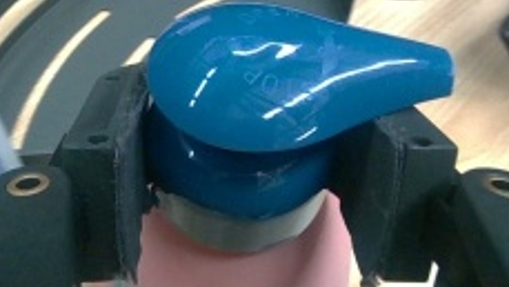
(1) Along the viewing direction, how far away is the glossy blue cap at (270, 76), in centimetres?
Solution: Around 7.9cm
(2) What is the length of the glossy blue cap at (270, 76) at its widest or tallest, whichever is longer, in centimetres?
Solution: Around 5.1cm
